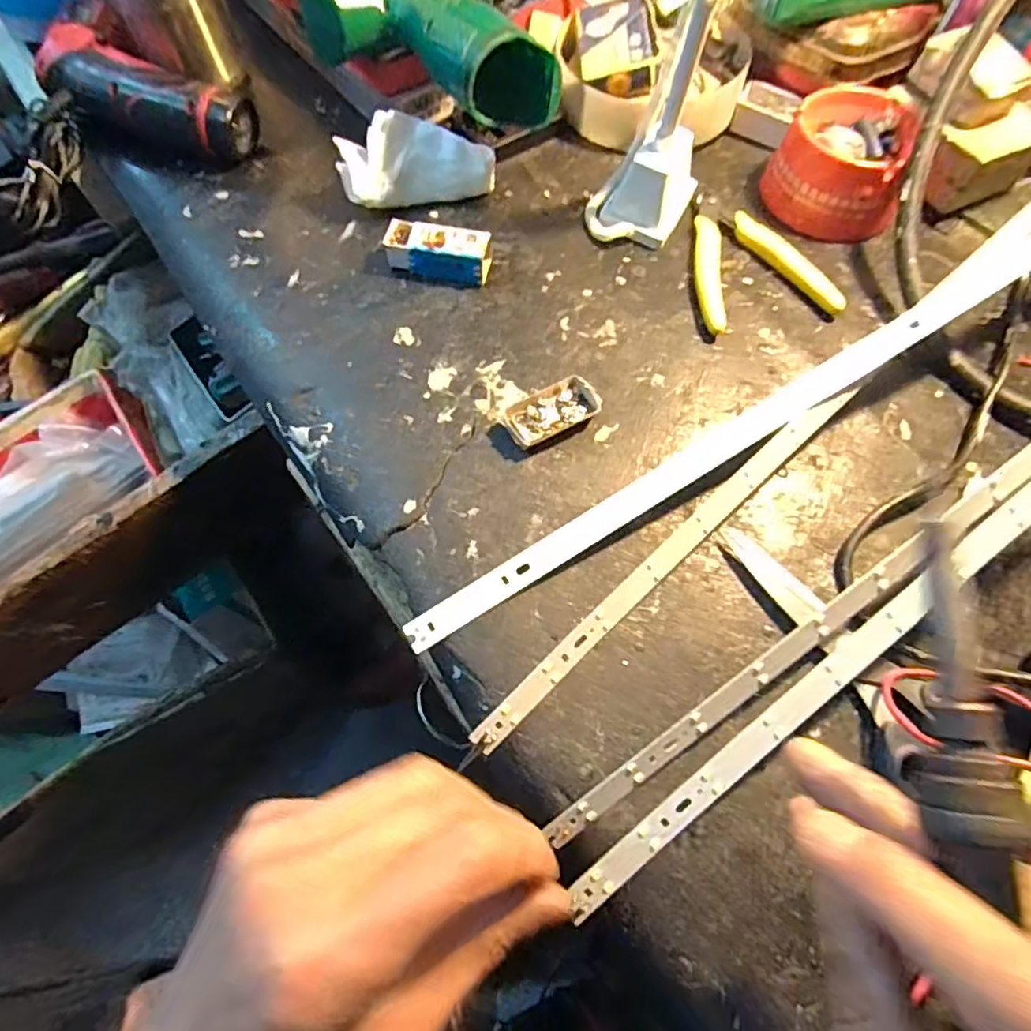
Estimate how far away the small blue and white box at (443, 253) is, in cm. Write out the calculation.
Endpoints: (381, 243), (492, 260)
Real span: about 6.7 cm
Span in the image = sqrt((492 - 381)^2 + (260 - 243)^2) = 112 px
Focal length: about 600 px
Depth = focal length * real span / span in the image = 600 * 6.7 / 112 = 35.9 cm
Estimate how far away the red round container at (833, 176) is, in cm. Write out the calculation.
Endpoints: (865, 85), (821, 242)
Real span: about 10.3 cm
Span in the image = sqrt((865 - 821)^2 + (242 - 85)^2) = 163 px
Depth = focal length * real span / span in the image = 600 * 10.3 / 163 = 37.9 cm
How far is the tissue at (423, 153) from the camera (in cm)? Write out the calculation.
Endpoints: (335, 167), (492, 150)
Real span: about 10.0 cm
Span in the image = sqrt((492 - 335)^2 + (167 - 150)^2) = 158 px
Depth = focal length * real span / span in the image = 600 * 10.0 / 158 = 38.0 cm
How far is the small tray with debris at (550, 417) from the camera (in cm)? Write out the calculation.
Endpoints: (508, 434), (595, 389)
Real span: about 5.2 cm
Span in the image = sqrt((595 - 508)^2 + (434 - 389)^2) = 98 px
Depth = focal length * real span / span in the image = 600 * 5.2 / 98 = 31.8 cm
